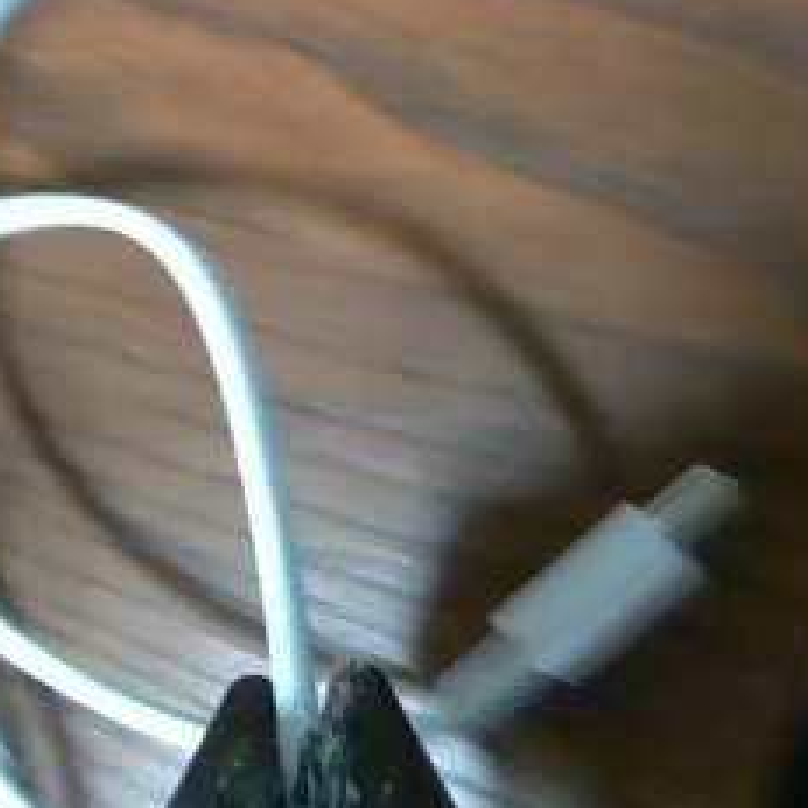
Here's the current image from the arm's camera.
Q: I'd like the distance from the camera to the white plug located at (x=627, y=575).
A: The distance from the camera to the white plug located at (x=627, y=575) is 10.8 centimeters.
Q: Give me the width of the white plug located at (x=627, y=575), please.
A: The white plug located at (x=627, y=575) is roughly 1.0 centimeters across.
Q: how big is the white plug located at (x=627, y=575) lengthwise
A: From one end to the other, the white plug located at (x=627, y=575) is roughly 3.6 centimeters.
